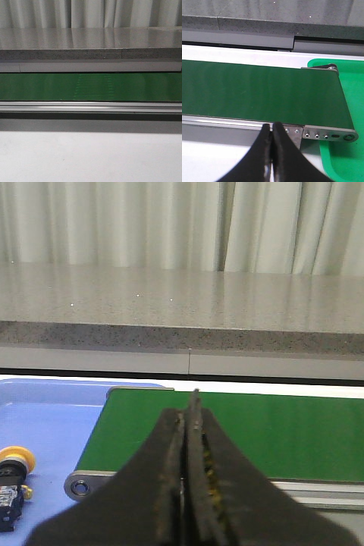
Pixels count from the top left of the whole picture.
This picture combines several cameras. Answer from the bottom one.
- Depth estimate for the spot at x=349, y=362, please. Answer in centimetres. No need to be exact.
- about 63 cm
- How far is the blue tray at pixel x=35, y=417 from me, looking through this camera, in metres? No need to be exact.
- about 0.51 m
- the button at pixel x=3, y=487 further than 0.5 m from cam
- no
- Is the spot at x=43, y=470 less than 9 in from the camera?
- no
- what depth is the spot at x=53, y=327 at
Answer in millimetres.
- about 597 mm
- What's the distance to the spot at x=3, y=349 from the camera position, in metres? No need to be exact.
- about 0.62 m
